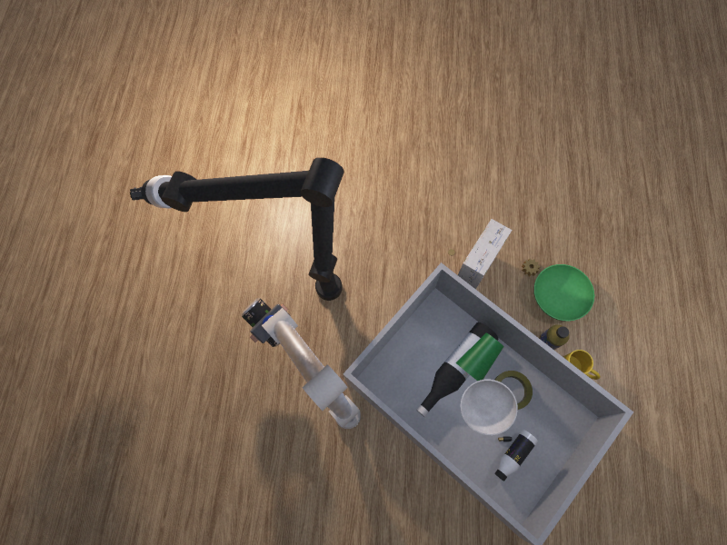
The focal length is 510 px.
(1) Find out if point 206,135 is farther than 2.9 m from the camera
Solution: No
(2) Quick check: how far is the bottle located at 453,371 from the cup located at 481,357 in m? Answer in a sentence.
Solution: The 3D distance between the bottle located at 453,371 and the cup located at 481,357 comes to 0.11 m.
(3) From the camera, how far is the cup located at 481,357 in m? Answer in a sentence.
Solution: The cup located at 481,357 has a depth from the camera of 1.32 m.
